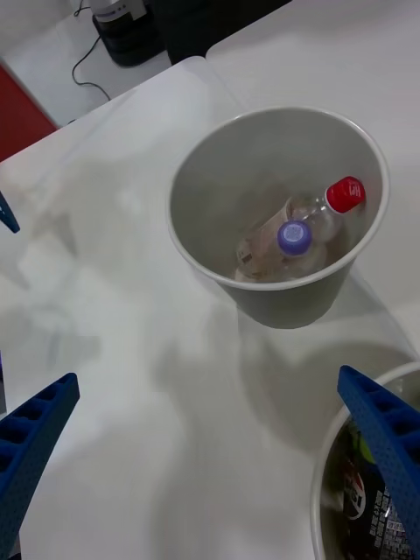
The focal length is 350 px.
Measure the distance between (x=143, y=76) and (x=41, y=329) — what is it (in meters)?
2.053

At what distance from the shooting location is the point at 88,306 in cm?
59.8

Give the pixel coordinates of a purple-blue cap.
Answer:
(295,237)

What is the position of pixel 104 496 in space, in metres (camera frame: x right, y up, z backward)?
(-0.141, -0.296, -0.470)

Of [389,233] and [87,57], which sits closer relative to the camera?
[389,233]

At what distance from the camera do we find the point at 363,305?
0.479 m

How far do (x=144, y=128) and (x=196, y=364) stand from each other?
0.513m

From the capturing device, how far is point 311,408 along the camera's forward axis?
44.8 centimetres

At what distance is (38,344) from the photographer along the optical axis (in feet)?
1.944

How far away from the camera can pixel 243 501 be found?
42.7cm

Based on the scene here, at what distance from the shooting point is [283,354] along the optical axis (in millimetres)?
483

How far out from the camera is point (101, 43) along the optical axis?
237.5 centimetres

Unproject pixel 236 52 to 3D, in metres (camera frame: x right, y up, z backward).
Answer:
(0.066, 0.506, -0.746)

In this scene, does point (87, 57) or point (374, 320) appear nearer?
point (374, 320)

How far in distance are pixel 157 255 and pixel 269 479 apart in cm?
37.9

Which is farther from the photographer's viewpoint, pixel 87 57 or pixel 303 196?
pixel 87 57

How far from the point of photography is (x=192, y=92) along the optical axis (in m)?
0.731

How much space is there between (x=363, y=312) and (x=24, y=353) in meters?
0.550

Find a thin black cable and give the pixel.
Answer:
[73, 70]
